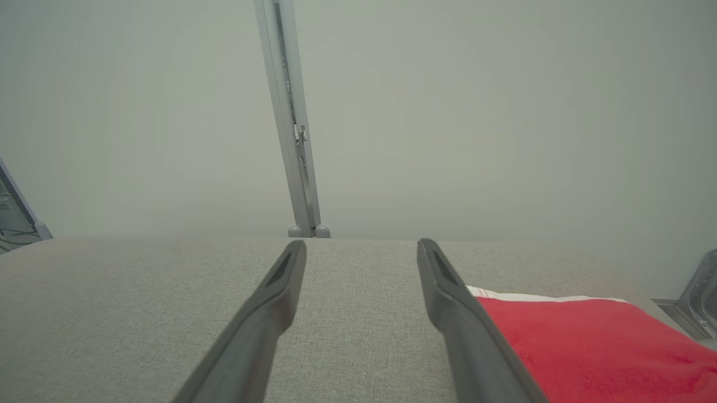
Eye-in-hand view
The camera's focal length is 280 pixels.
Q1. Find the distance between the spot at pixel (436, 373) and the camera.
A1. Maybe 22.3 centimeters.

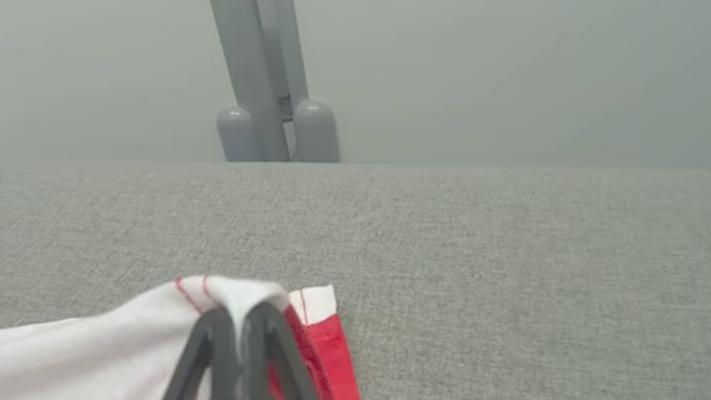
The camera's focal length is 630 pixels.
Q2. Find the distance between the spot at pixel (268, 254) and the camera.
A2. Maybe 25.6 centimeters.

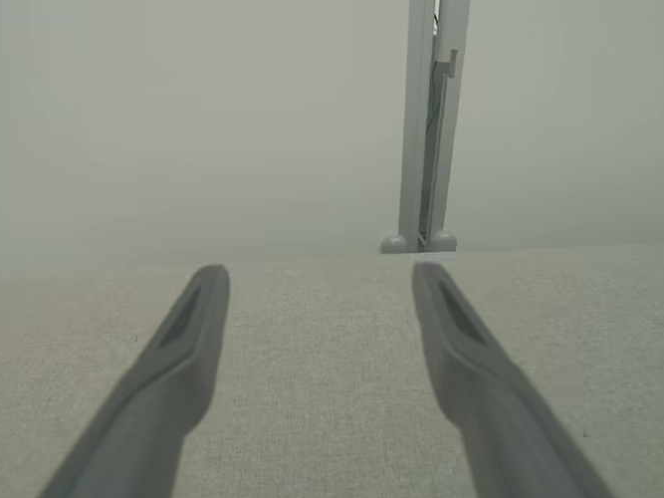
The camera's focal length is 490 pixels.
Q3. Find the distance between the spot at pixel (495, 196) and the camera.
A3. Maybe 70.3 centimeters.

